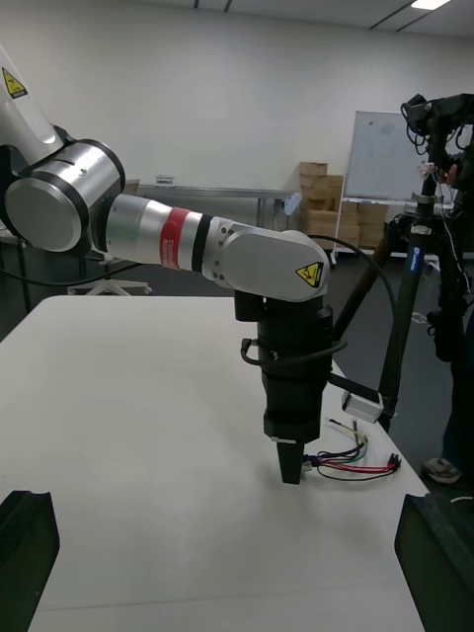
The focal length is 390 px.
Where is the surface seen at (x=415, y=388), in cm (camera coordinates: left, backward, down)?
(-106.7, -224.4, 41.6)

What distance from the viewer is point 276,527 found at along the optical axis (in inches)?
17.32

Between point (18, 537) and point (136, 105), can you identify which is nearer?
point (18, 537)

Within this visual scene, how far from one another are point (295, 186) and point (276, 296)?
500.2 centimetres

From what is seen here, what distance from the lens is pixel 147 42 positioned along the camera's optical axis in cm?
439.0

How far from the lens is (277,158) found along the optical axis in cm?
491.8

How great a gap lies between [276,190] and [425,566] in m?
5.24

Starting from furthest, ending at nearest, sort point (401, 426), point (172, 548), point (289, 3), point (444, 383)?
point (289, 3), point (444, 383), point (401, 426), point (172, 548)

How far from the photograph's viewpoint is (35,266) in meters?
3.91

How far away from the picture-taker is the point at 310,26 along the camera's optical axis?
14.805 feet

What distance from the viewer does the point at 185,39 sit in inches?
174.16

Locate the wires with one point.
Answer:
(352, 461)

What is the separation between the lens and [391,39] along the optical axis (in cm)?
464.3

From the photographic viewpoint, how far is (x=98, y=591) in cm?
36.2

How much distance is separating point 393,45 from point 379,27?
0.28m

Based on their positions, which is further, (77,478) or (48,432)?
(48,432)

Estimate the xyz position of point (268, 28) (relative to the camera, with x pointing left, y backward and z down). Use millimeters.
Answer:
(-426, -4477, -3374)

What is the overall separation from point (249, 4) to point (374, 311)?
369.4 centimetres
